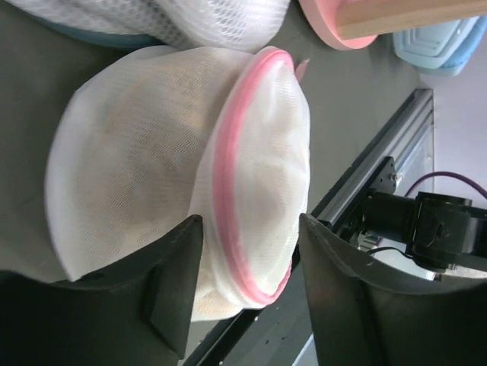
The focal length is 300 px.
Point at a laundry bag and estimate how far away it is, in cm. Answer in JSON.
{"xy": [236, 24], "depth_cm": 14.9}
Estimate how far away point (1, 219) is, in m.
0.146
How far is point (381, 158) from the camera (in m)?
0.457
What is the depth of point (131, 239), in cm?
14.0
